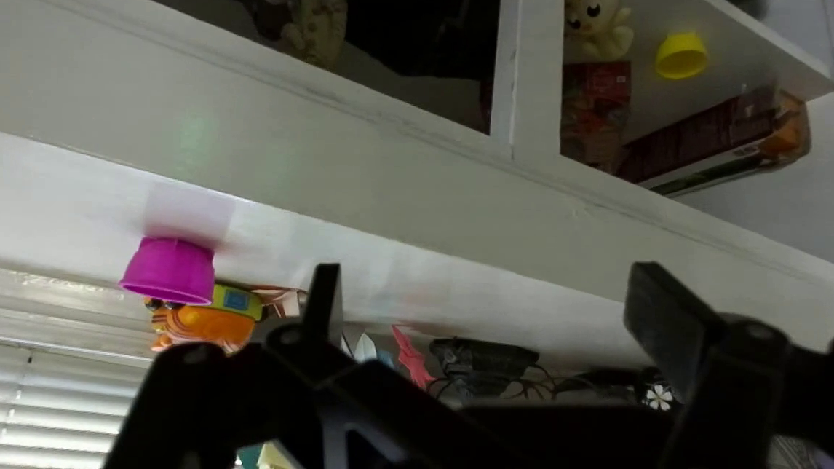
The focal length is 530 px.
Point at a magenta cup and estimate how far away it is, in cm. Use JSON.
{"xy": [170, 269], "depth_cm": 32.9}
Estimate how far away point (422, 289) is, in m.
0.393
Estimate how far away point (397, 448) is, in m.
0.079
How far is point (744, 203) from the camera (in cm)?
77.0
